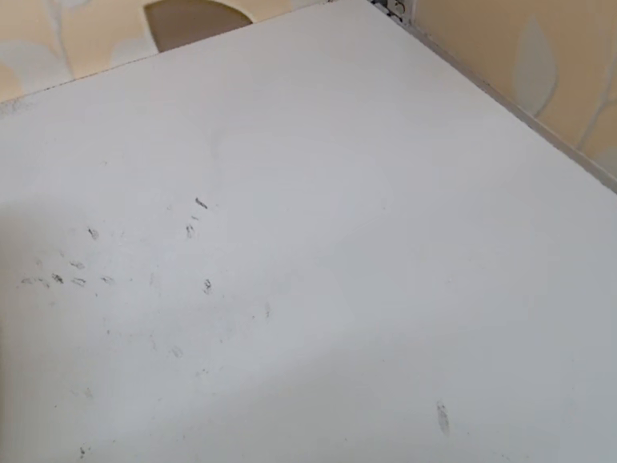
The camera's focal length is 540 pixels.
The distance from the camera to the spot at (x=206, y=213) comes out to 0.35 m.
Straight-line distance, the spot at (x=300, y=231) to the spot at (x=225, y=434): 0.13 m.
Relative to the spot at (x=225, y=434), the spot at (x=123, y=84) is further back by 0.23 m.
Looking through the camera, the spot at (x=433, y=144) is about 0.39 m away.
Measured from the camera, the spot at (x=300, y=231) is 0.34 m away.
